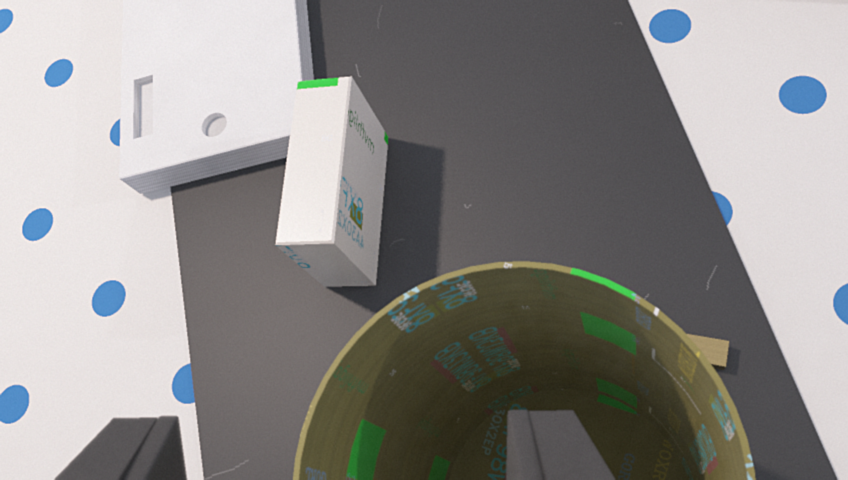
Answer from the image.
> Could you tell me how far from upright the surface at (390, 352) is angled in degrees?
0°
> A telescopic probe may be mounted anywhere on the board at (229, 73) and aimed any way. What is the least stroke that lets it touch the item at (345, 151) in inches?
0.3 in
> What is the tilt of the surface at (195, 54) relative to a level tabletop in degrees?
0°
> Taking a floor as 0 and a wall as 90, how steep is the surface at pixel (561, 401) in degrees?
0°
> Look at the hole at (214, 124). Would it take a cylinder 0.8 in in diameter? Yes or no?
No
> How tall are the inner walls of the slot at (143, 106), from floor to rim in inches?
0.2 in
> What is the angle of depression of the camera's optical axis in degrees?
64°
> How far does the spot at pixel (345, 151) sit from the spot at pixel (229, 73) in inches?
3.6 in
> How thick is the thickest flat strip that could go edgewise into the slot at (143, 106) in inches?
0.4 in
